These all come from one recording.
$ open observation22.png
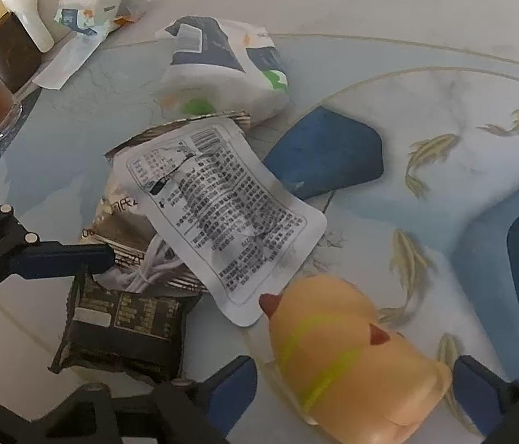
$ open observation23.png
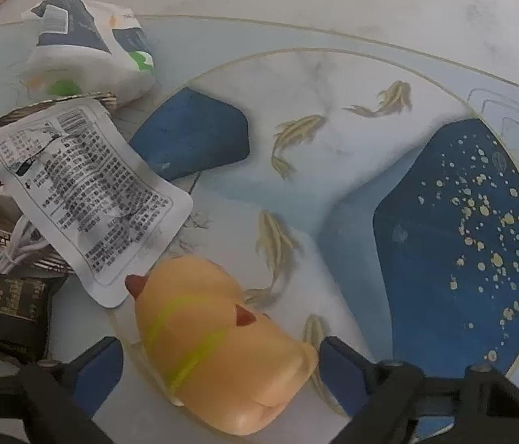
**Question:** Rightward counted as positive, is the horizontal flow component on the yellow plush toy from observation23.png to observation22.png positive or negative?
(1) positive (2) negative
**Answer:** 1

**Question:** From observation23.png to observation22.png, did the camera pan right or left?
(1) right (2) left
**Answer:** 2

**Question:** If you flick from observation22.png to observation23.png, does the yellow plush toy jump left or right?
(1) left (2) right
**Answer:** 1

